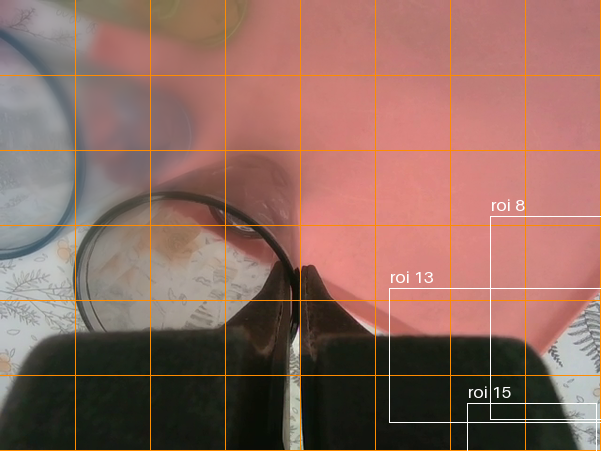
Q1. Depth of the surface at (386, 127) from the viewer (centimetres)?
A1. 24.7 centimeters

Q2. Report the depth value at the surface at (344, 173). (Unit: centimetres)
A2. 25.7 centimeters

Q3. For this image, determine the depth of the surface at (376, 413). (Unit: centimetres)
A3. 3.1 centimeters

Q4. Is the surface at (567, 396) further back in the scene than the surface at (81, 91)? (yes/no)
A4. yes

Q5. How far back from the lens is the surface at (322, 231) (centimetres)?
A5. 26.9 centimeters

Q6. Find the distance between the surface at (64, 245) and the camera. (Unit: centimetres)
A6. 28.9 centimeters

